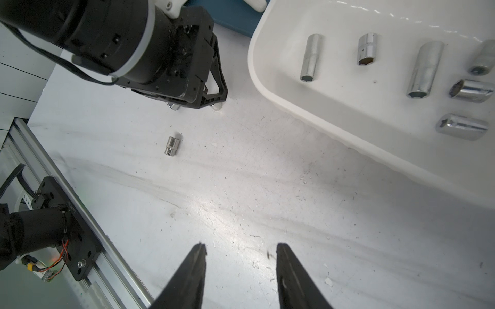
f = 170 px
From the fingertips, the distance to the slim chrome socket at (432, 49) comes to 26cm.
